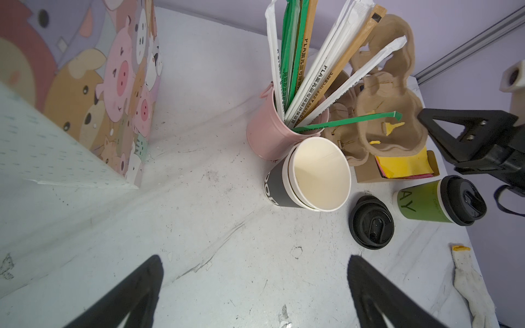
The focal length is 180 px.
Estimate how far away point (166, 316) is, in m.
0.238
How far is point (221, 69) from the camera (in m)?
0.364
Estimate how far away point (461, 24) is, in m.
0.492
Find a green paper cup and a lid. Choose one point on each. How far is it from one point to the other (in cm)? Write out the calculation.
Green paper cup: at (445, 201), depth ≈ 33.9 cm
Lid: at (370, 223), depth ≈ 36.0 cm
Offset across the image ≈ 13.4 cm
Depth offset = 36.0 − 33.9 = 2.1 cm
Distance = √(offset across the image² + depth offset²) = √(13.4² + 2.1²) = 13.6 cm
